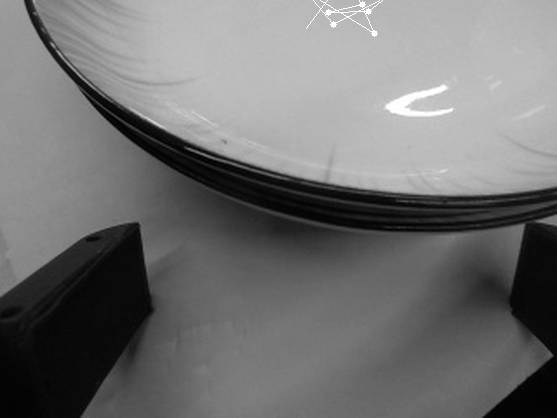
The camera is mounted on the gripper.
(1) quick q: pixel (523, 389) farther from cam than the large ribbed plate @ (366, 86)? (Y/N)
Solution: N
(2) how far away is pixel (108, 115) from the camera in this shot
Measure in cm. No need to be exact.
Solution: The z-distance from the camera to pixel (108, 115) is 7 cm.
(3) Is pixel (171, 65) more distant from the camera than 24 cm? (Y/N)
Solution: N
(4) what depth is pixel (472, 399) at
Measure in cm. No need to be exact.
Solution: In camera coordinates, pixel (472, 399) has a depth of 8 cm.
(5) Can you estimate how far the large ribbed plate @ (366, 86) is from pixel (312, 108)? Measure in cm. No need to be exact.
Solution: Going straight from pixel (312, 108) to the large ribbed plate @ (366, 86) covers 2 cm.
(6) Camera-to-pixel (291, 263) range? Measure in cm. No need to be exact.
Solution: In this image, the depth of pixel (291, 263) is roughly 10 cm.
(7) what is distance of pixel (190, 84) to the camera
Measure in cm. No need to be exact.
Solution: Pixel (190, 84) has a depth from the camera of 10 cm.
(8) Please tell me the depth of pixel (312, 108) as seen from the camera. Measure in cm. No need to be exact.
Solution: The camera is separated from pixel (312, 108) by 10 cm.
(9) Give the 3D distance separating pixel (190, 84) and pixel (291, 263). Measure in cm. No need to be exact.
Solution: Measured in 3D, the distance from pixel (190, 84) to pixel (291, 263) is 5 cm.
